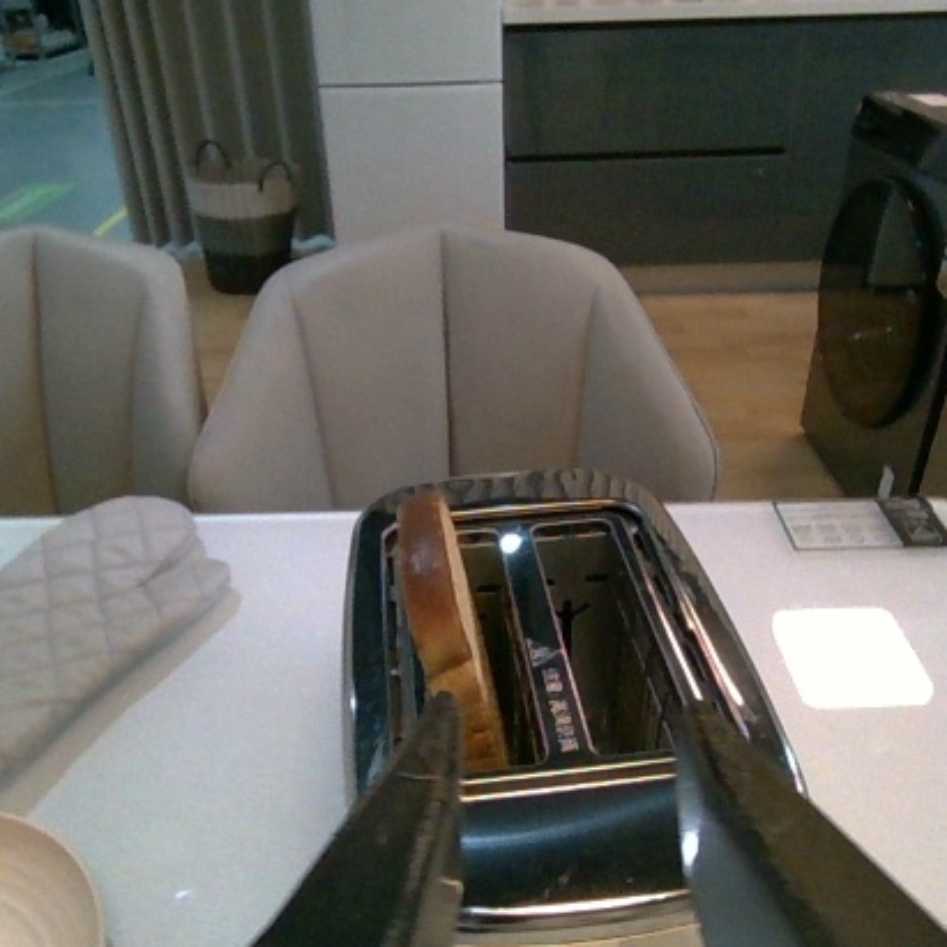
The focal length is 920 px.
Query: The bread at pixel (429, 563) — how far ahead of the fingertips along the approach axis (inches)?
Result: 8.2 inches.
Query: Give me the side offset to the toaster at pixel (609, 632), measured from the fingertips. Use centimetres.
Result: Right 5.1 centimetres.
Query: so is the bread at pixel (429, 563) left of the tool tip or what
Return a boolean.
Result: True
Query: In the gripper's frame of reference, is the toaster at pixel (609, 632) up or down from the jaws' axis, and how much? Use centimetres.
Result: Down 20.7 centimetres.
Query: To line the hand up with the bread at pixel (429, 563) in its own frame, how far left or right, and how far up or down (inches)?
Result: Left 1.2 inches and down 4.4 inches.
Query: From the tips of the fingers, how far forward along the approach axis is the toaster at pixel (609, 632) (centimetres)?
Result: 29.3 centimetres.
